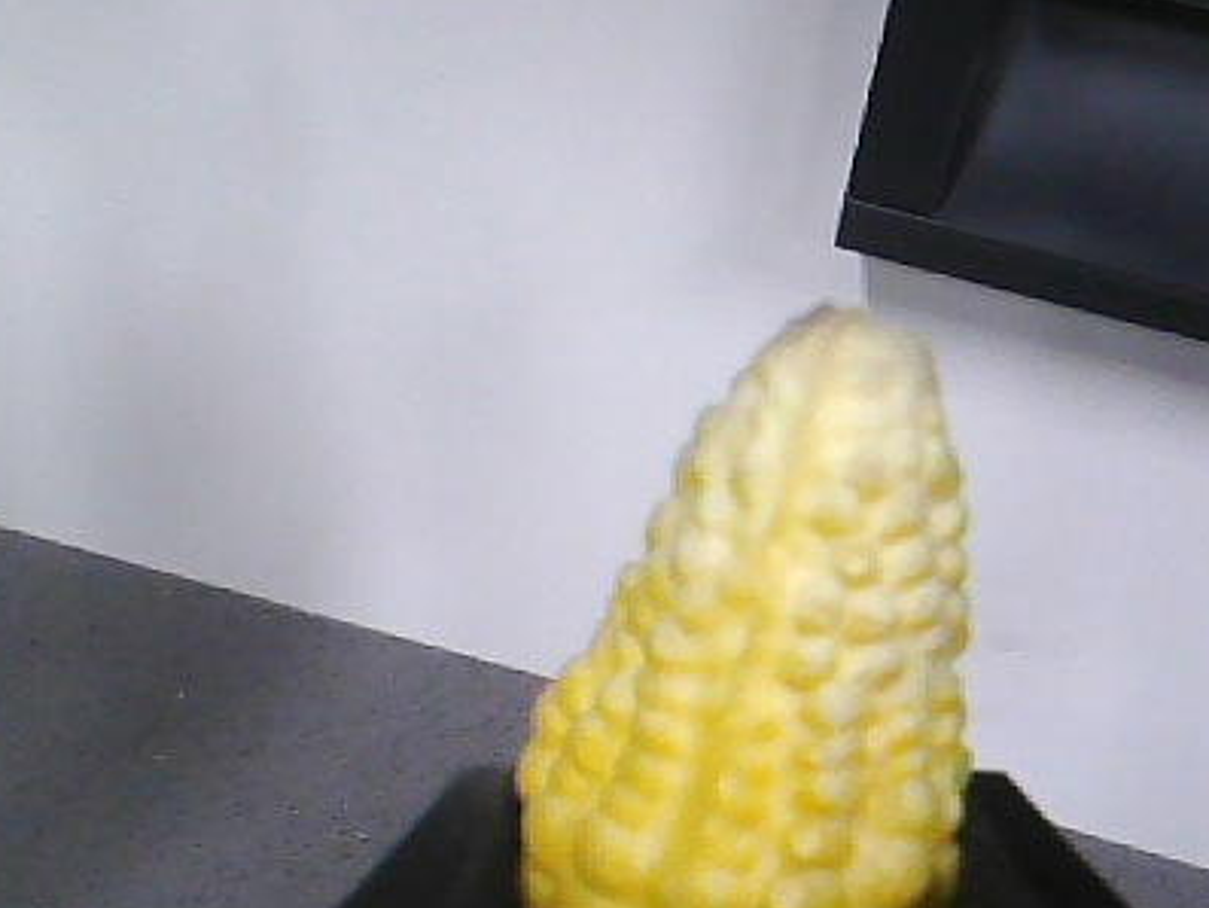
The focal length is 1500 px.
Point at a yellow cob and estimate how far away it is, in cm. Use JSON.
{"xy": [747, 763], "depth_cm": 10.5}
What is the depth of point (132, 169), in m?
0.71
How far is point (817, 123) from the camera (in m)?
0.64
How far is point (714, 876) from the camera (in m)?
0.10
